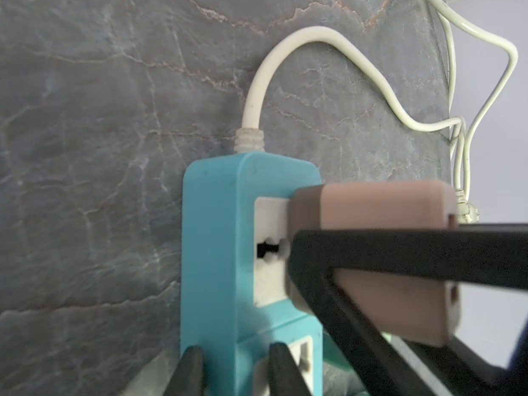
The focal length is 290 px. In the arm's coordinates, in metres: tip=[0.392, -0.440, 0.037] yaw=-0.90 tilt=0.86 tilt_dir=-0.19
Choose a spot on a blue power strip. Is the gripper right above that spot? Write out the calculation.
Blue power strip: at (234, 330)
Where the gripper would land: (227, 365)
Gap right in the picture: about -0.005 m, after correcting for the viewing angle (in raw pixels, the point is right of the landing spot)
Gap up in the picture: about 0.014 m
Picture right, in the arm's axes = (cos(yaw), sin(yaw)) = (cos(-0.90), sin(-0.90)) = (0.622, -0.783)
Picture up, in the arm's axes = (-sin(yaw), cos(yaw)) = (0.783, 0.622)
Move = gap right * picture right + gap up * picture up = -0.005 * (0.622, -0.783) + 0.014 * (0.783, 0.622) = (0.008, 0.013) m
Goal = tip + move = (0.392, -0.440) + (0.008, 0.013) = (0.400, -0.427) m
Length of the move = sqrt(0.008^2 + 0.013^2) = 0.015 m
Lined up (within 0.02 m)? 0.015 < 0.02, so yes
